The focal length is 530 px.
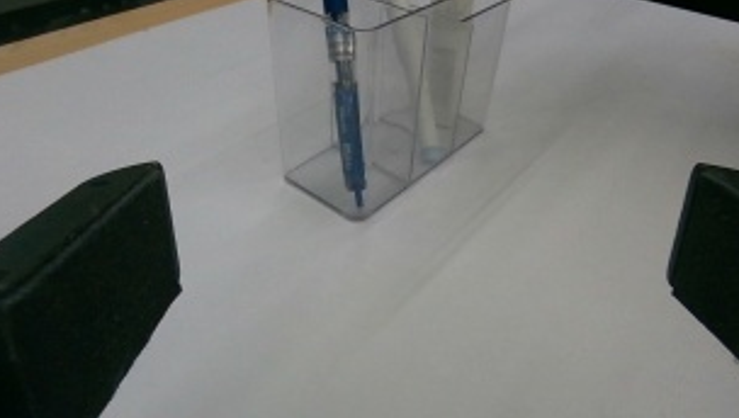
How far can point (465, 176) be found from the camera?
1.002 feet

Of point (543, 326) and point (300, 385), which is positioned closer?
point (300, 385)

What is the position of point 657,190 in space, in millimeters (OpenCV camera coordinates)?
(167, -11, 299)

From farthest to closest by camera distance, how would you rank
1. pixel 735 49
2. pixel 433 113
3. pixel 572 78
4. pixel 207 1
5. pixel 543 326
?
pixel 207 1
pixel 735 49
pixel 572 78
pixel 433 113
pixel 543 326

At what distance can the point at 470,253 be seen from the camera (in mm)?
258

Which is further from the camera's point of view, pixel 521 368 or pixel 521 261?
pixel 521 261

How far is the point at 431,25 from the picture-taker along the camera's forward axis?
237mm

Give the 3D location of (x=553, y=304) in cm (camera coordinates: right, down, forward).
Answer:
(8.3, 4.3, 23.5)

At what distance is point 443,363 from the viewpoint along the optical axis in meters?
0.211

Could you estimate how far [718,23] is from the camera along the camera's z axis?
19.52 inches

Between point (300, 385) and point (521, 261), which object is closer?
point (300, 385)

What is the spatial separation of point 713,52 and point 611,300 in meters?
0.333

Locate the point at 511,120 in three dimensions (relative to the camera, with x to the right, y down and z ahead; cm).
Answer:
(9.7, -6.0, 35.5)

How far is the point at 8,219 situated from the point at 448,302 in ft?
0.729

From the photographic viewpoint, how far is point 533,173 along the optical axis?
310 mm

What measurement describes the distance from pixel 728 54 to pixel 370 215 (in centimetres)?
37.7

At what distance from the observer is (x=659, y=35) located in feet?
1.543

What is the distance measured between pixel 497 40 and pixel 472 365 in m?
0.182

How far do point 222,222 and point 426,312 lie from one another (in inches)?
4.49

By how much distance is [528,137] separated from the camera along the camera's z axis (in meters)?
0.339

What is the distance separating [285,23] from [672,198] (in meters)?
0.232

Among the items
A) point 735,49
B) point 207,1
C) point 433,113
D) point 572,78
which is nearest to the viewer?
point 433,113

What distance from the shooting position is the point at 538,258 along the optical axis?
257 mm
